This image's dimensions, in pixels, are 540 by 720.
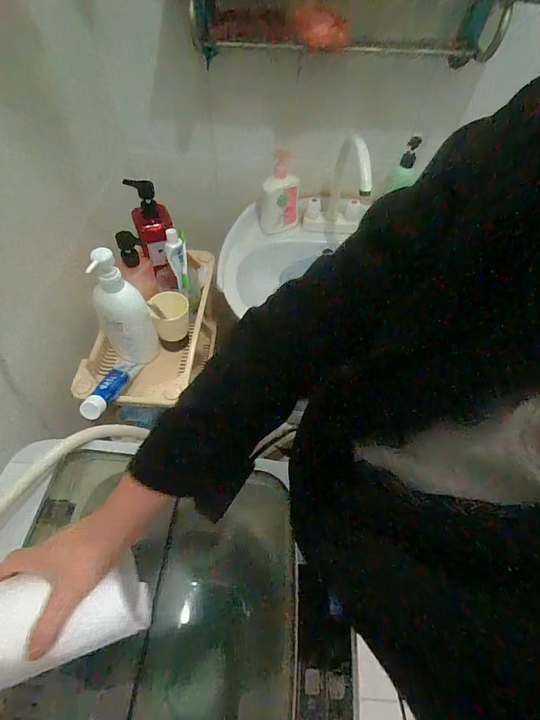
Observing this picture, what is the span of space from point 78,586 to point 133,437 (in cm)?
26.0

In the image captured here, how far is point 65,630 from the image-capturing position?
0.314 metres

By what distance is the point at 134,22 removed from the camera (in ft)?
2.009

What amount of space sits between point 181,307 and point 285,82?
51.7 centimetres

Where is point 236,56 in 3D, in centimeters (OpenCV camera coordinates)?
(-6.0, -55.2, 66.5)

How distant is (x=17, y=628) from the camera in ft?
1.013

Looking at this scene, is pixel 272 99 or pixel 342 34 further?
pixel 272 99

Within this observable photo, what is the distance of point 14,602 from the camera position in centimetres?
32.0

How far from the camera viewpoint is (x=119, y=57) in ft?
2.219

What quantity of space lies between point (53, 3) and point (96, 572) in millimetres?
786

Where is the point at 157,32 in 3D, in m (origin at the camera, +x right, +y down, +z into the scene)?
(-0.188, -0.550, 0.614)

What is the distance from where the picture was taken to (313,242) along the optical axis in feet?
3.088

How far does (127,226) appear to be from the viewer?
716mm

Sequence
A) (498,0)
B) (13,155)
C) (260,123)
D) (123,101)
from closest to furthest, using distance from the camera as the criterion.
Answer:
(13,155)
(498,0)
(123,101)
(260,123)

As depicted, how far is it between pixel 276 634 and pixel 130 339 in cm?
50.4

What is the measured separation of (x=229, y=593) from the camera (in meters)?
0.443

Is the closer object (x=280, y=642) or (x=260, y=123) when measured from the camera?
(x=280, y=642)

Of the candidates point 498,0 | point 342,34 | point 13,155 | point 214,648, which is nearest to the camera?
point 214,648

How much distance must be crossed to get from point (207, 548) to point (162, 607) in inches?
2.99

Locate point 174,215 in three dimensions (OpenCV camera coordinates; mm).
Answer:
(-306, -462, 1169)

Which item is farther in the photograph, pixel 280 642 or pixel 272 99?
pixel 272 99

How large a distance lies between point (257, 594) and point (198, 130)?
2.943ft

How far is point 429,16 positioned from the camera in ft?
1.946
